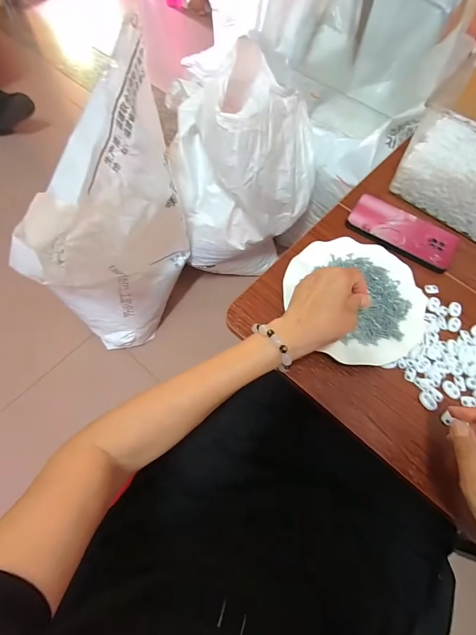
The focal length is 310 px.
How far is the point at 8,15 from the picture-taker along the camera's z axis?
165.7 centimetres

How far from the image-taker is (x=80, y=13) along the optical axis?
1858 millimetres

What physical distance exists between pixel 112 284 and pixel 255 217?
382 mm

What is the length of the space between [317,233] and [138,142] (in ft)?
1.123

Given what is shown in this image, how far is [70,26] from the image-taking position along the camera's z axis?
72.81 inches

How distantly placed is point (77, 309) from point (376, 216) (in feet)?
2.350

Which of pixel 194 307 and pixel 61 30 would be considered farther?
pixel 61 30

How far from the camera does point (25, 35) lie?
174.3cm

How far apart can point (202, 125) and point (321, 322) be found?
54.5cm

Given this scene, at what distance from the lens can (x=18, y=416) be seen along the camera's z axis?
3.625 feet

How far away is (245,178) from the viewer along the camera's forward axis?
2.183 feet

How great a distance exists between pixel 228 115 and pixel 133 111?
172 millimetres

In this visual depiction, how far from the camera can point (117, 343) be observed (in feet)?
2.848

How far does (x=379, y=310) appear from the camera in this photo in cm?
42.1

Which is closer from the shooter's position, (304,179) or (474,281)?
(474,281)

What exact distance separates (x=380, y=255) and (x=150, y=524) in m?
0.447

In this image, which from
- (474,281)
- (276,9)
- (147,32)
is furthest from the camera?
(147,32)

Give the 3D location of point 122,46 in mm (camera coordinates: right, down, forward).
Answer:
(-188, -439, 507)

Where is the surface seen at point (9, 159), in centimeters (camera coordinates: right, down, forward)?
(-93.6, -65.0, 128.5)

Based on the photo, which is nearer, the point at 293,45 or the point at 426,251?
the point at 426,251

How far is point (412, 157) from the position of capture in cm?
48.6

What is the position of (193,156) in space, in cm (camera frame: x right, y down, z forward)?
(-10.5, -38.0, 73.9)

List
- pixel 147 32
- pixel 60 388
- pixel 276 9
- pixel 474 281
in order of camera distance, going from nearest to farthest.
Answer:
pixel 474 281, pixel 276 9, pixel 60 388, pixel 147 32
